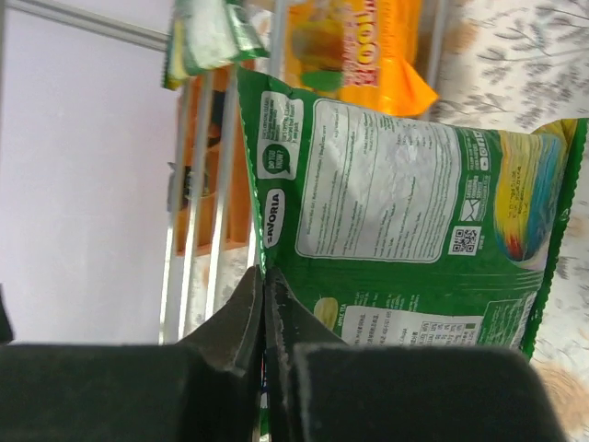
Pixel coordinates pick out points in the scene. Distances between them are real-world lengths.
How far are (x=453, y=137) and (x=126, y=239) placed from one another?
0.812 meters

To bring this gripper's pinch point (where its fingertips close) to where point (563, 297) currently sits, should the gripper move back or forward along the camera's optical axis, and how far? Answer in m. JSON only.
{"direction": "forward", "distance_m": 0.138}

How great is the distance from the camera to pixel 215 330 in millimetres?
85

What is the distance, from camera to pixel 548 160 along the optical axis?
0.572 feet

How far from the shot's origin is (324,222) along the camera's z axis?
0.479ft

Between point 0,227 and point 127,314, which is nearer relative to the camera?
point 0,227

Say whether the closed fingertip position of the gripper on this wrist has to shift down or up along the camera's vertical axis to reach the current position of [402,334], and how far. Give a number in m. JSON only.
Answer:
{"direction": "down", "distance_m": 0.027}

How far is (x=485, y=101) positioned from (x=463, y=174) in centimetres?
21.9

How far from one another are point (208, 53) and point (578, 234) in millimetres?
285

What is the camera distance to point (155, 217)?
878 millimetres

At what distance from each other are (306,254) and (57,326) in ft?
2.692

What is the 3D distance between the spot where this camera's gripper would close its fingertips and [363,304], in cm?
4.2

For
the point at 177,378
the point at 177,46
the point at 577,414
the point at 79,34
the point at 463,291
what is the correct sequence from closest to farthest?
the point at 177,378 → the point at 463,291 → the point at 577,414 → the point at 177,46 → the point at 79,34

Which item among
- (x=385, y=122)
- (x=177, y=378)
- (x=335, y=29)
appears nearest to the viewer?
(x=177, y=378)

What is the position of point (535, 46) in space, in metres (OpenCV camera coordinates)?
(0.181, -0.132, 0.312)

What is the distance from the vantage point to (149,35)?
831 millimetres

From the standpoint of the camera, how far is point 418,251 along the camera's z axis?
0.528ft

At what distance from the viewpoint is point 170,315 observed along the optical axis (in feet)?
2.993

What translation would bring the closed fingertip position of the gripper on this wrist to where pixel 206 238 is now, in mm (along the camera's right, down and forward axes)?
(-145, 10, 547)

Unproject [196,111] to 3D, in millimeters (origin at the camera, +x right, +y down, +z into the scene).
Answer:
(-186, -206, 742)

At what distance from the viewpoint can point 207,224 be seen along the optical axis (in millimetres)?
679

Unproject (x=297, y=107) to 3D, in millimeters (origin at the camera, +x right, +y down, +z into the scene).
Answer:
(1, -38, 135)

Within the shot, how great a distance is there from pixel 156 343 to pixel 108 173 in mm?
399

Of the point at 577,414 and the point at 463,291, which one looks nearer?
the point at 463,291

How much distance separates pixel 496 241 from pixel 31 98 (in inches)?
33.26

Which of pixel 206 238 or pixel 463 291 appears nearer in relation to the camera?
pixel 463 291

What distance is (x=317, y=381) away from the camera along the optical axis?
3.2 cm
